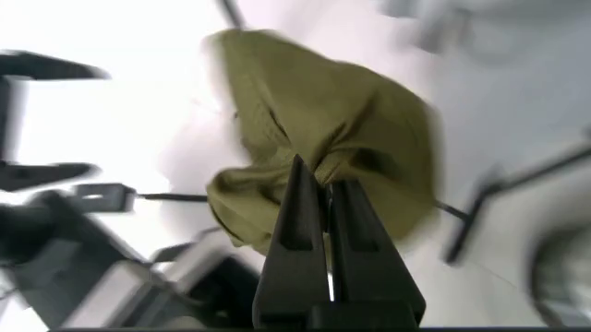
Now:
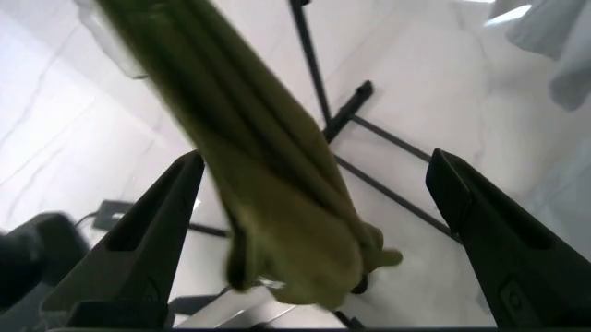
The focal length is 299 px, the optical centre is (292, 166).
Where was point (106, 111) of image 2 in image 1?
[59, 101]
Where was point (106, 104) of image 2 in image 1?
[58, 95]
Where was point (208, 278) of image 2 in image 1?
[186, 237]
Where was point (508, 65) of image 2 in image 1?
[418, 26]
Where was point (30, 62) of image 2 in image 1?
out of view
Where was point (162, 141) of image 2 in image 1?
[123, 124]
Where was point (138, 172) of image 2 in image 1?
[105, 156]
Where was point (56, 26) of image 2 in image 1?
out of view
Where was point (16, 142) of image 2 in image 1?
out of view
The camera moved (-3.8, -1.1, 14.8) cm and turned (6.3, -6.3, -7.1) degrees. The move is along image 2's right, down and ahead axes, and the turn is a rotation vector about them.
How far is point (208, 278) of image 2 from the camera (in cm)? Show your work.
In image 1: (186, 237)
Lens distortion: small
Corrected for the turn = (186, 237) rotated by (-6.3, 6.3, 7.1) degrees = (209, 258)
Shift in y = 258 - 278 = -20 px
Pixels from centre = 258 - 166 = 92 px
Depth = (focal length × move down - pixels from centre × move ahead) / shift = (299 × (-1.1) - 92 × 14.8) / (-20) = (-328.9 - 1361.6) / (-20) = -1690.5 / (-20) = 84.5 cm
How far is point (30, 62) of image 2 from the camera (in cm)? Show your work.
In image 1: out of view, so can't triangulate
Estimated depth ≈ 150.5 cm
